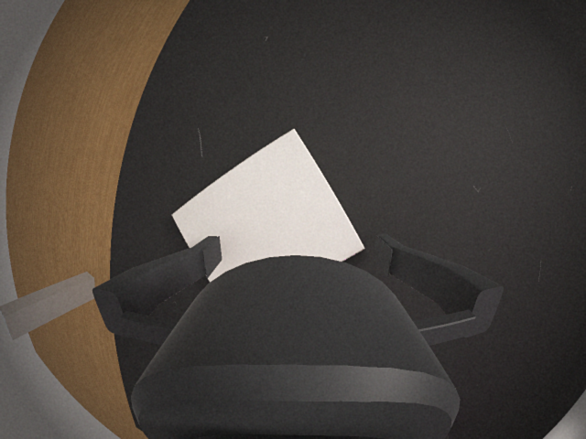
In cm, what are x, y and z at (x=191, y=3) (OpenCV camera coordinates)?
(-11.1, -23.7, 15.8)

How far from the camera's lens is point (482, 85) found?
0.133 meters

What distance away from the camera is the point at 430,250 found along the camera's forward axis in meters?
0.160

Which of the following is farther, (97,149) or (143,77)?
(97,149)

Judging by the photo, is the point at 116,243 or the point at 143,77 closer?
the point at 116,243

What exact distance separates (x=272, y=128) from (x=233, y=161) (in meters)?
0.039

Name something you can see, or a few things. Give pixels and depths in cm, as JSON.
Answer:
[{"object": "box", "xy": [270, 209], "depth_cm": 15.0}]

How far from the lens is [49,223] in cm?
130.1

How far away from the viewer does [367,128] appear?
156mm

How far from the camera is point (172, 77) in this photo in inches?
6.75

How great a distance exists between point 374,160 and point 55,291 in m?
1.832

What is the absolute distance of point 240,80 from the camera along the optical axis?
164mm

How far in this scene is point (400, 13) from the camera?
135 mm

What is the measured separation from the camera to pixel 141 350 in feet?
0.729

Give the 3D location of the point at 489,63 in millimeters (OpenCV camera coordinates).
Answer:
(186, -148, 127)

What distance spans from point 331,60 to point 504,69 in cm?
18.0

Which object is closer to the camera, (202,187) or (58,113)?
(202,187)

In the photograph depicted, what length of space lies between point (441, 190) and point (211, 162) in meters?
0.184
